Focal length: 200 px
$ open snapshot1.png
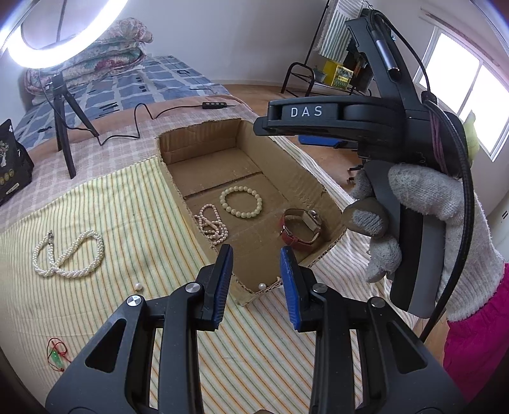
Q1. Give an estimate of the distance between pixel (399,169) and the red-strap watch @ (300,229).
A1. It's about 20.2 centimeters.

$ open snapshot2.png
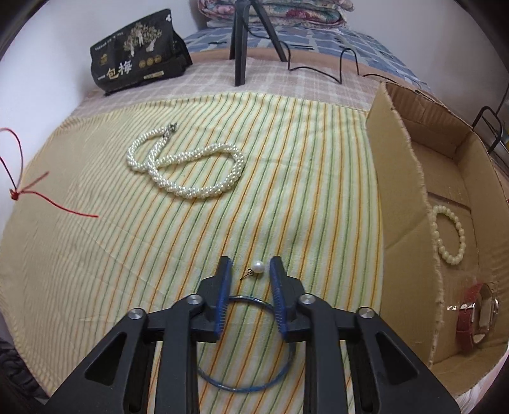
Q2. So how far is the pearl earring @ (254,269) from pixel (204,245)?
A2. My estimate is 4.0 centimeters.

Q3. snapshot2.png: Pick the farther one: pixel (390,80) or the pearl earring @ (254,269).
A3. Pixel (390,80) is further.

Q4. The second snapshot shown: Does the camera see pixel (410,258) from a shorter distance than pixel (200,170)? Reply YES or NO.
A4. YES

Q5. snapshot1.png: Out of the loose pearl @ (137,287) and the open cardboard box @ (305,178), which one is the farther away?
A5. The more distant is the open cardboard box.

